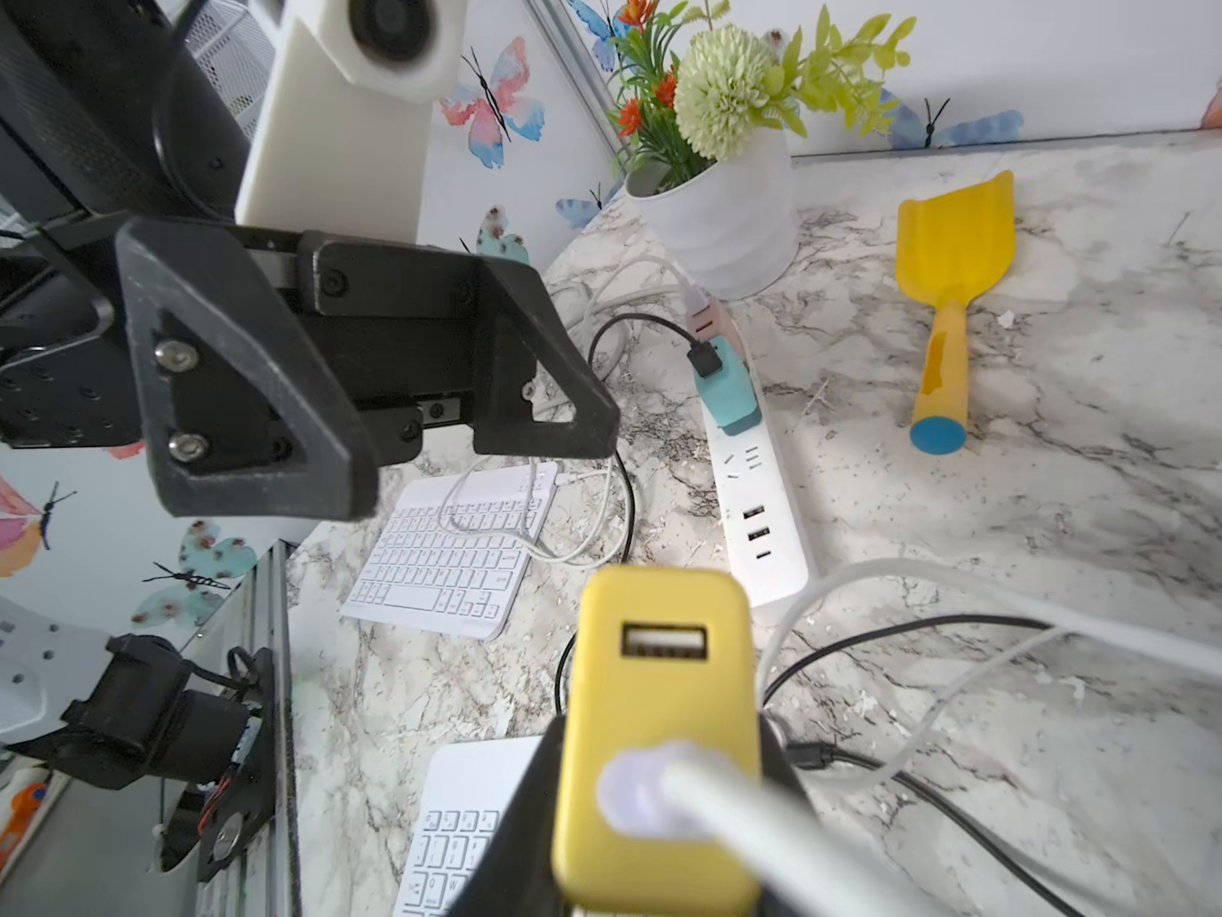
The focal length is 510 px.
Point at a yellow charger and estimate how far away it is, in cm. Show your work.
Location: (693, 641)
Edge pixels: (564, 739), (759, 741)
Size in the image = √((759 − 564)² + (741 − 739)²) = 195 px
True size ≈ 2.5 cm
Distance from the camera = focal length × true size / size in the image = 510 × 2.5 / 195 = 6.5 cm
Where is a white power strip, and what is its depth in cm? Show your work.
Location: (770, 555)
Edge pixels: (719, 503), (787, 483)
Size in the image = √((787 − 719)² + (503 − 483)²) = 71 px
True size ≈ 4.1 cm
Distance from the camera = focal length × true size / size in the image = 510 × 4.1 / 71 = 29.5 cm
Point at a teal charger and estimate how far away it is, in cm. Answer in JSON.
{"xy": [728, 396], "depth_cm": 31.0}
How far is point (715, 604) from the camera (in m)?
0.073
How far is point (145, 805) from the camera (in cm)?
52.0
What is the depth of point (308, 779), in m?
0.417
